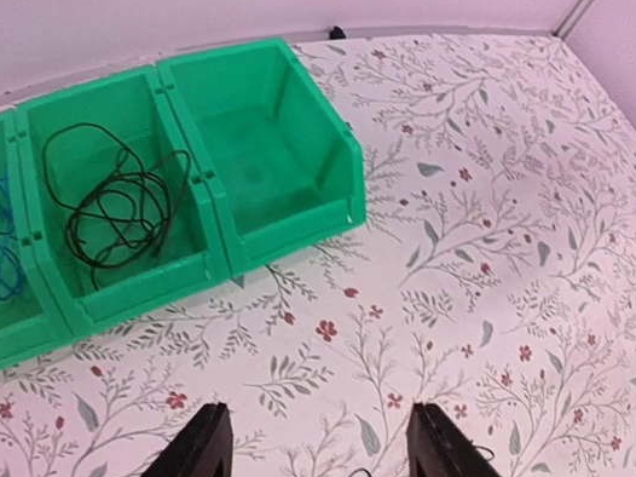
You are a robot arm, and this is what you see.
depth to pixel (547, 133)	20.0 inches
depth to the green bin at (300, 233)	12.3 inches
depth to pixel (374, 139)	16.5 inches
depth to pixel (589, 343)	14.8 inches
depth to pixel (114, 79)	11.1 inches
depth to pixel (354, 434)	11.5 inches
